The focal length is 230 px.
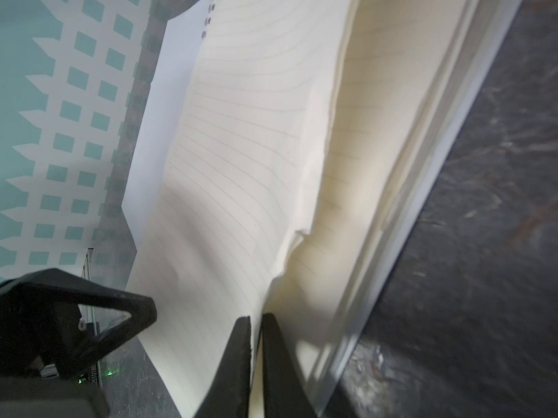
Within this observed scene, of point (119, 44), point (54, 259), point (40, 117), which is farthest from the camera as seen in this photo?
point (54, 259)

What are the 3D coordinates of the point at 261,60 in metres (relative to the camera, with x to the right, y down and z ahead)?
(-0.010, -0.077, 0.127)

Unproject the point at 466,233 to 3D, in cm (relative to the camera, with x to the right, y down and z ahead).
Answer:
(5.0, 0.6, 7.0)

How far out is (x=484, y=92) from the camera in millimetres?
70

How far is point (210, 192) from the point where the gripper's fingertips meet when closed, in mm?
86

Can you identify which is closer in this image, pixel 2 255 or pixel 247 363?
pixel 247 363

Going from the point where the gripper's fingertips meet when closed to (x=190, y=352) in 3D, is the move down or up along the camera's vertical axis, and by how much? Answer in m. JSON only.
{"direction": "down", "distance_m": 0.039}

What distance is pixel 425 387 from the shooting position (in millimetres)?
71

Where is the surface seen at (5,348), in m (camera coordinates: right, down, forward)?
(-0.154, 0.074, 0.118)

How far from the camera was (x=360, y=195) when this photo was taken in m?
0.086

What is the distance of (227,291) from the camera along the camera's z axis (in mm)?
128

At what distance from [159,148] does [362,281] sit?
0.815ft

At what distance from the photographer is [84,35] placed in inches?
15.38

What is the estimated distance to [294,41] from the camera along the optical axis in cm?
10.7

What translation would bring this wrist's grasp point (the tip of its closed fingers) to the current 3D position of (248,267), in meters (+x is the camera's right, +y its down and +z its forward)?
(-0.006, -0.021, 0.022)

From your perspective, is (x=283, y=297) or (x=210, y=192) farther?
(x=210, y=192)

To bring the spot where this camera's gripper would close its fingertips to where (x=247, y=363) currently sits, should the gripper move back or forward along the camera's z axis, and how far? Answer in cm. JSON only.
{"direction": "back", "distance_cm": 2.3}

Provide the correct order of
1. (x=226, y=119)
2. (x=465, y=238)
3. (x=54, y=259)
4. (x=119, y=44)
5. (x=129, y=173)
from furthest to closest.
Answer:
(x=54, y=259) → (x=119, y=44) → (x=129, y=173) → (x=226, y=119) → (x=465, y=238)

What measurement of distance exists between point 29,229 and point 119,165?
0.785ft

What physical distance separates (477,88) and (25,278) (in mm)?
234

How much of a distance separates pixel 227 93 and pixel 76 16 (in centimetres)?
47.2

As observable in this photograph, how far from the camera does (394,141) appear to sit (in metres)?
0.080

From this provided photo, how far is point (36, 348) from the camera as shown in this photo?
13.7 cm

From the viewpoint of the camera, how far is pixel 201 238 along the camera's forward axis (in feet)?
0.491

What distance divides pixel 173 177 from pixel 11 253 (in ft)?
1.688

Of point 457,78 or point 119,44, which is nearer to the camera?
point 457,78

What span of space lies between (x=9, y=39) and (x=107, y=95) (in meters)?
0.147
